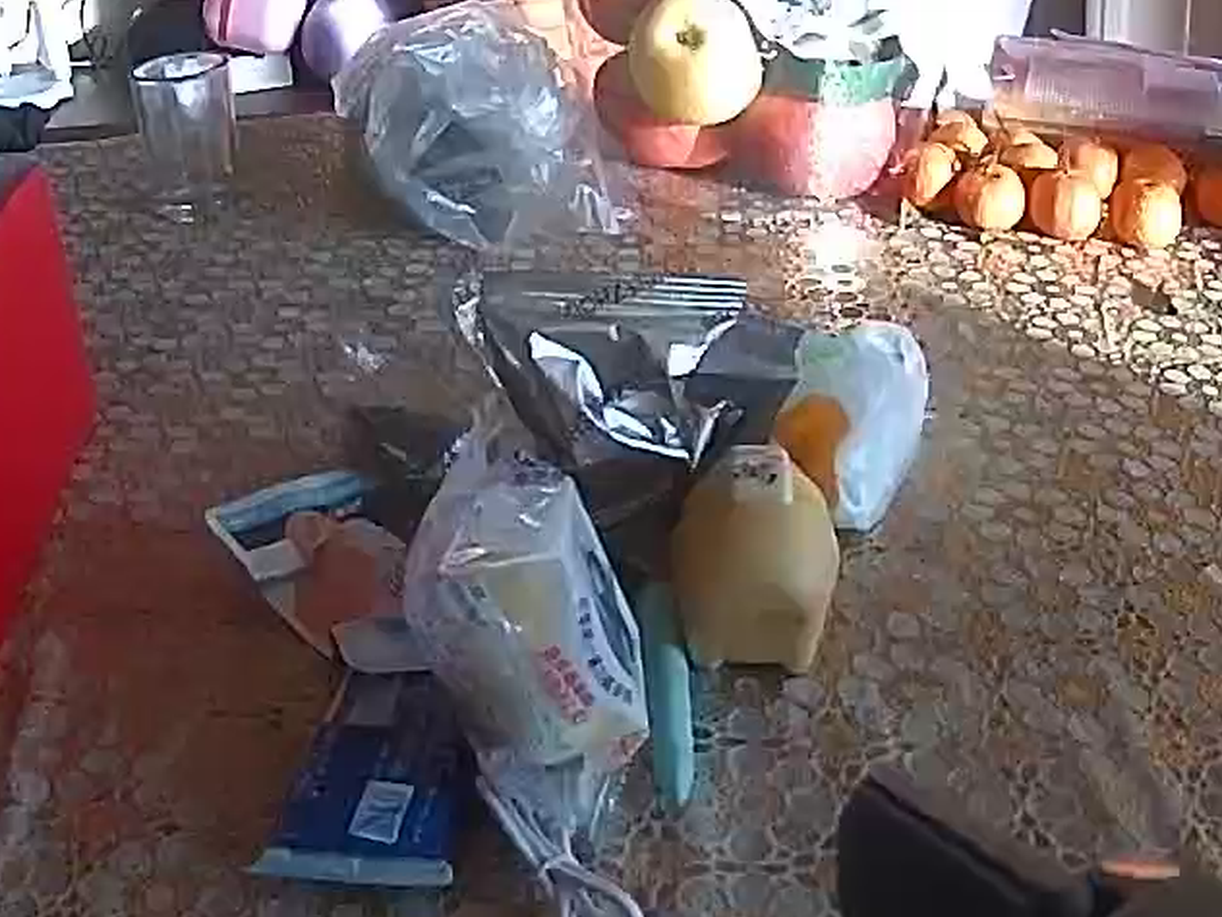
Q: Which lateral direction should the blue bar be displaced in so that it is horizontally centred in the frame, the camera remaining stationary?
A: right
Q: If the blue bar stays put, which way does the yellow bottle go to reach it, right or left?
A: left
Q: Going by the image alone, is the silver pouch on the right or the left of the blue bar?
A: right
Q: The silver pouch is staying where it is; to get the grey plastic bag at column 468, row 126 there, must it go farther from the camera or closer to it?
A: closer
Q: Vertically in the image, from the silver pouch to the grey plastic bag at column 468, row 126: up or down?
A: up
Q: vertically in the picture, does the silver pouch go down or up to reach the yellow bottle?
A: down
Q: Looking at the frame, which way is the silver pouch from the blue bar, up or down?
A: up
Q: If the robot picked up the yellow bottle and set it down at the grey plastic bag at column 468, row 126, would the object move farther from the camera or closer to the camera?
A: farther
